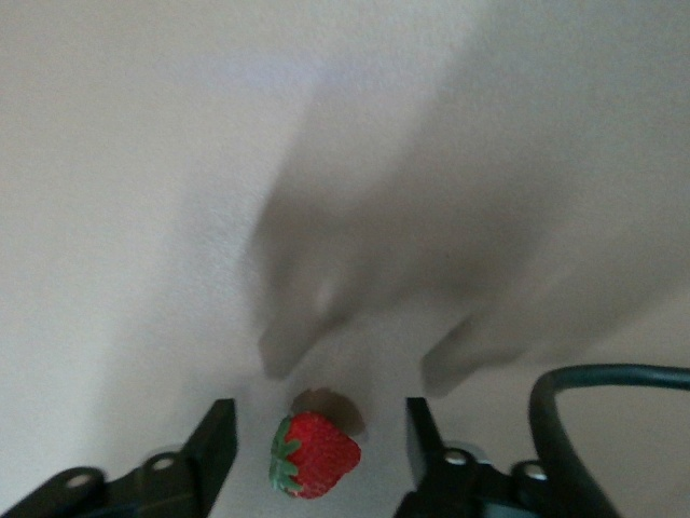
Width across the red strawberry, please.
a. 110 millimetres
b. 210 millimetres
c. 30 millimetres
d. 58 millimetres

c

